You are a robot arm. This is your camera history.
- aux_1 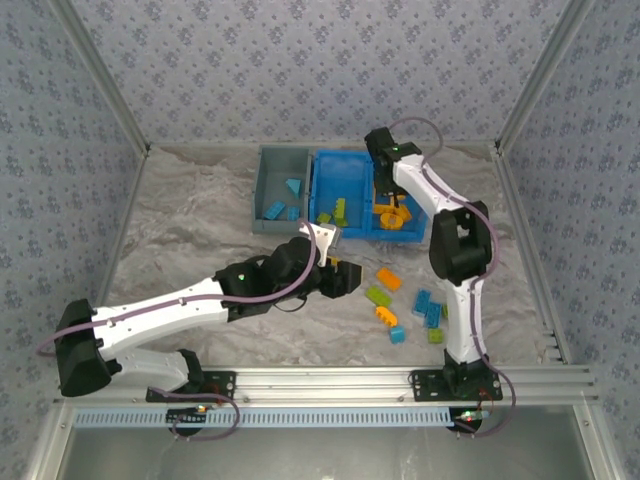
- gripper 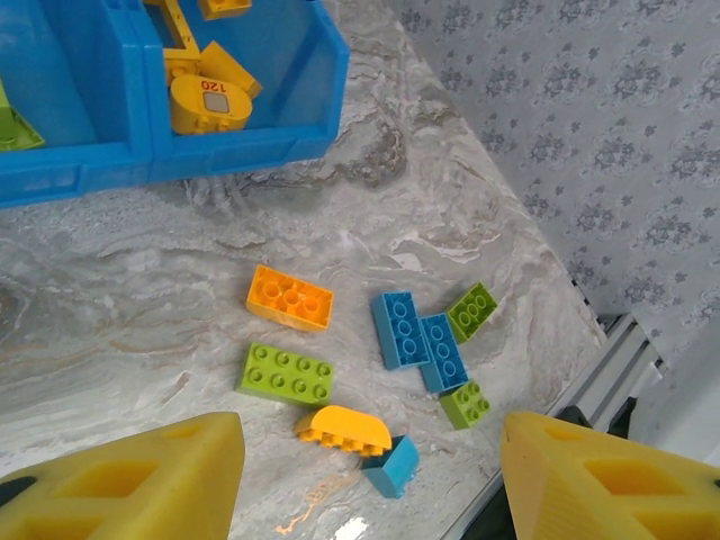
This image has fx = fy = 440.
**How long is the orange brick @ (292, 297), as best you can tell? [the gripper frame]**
65 mm

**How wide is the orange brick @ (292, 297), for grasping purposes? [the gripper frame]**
36 mm

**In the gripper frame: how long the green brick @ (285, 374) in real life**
66 mm

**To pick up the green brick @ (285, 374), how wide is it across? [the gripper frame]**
35 mm

